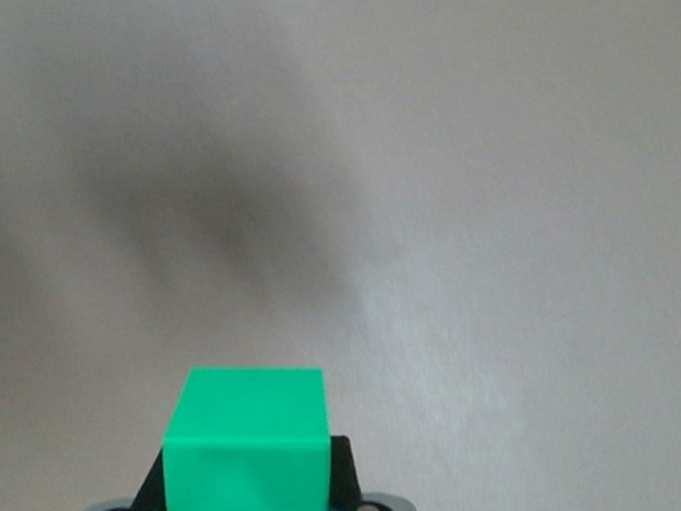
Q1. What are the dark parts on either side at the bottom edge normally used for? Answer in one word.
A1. Gripping

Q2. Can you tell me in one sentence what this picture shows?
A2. A bright green block sits between the black jaws of a gripper at the bottom of the view, against a plain grey surface with a soft shadow and a patch of glare.

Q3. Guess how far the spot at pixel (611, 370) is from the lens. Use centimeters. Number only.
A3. 29.3

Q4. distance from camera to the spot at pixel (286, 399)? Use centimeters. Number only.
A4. 13.7

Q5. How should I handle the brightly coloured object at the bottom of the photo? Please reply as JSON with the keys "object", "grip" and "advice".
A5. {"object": "green block", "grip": "two opposite flat sides", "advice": "Hold it firmly and evenly, keep it level, and lower it gently before letting go."}

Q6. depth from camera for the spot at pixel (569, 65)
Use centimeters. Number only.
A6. 28.6

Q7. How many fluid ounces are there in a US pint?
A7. 16 fluid ounces

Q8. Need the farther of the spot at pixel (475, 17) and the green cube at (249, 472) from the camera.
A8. spot at pixel (475, 17)

